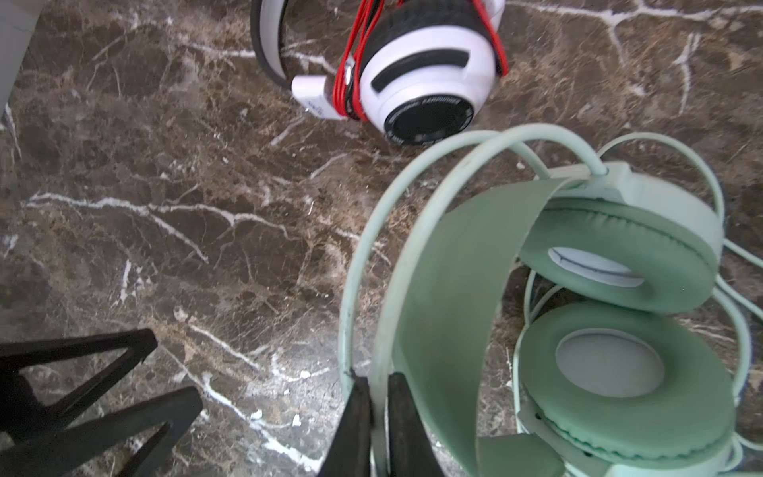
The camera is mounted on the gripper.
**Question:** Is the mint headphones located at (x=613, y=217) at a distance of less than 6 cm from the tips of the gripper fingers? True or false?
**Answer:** False.

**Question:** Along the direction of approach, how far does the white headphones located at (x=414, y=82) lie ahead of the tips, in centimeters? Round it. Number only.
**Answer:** 13

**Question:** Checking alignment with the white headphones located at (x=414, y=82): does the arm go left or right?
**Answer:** right

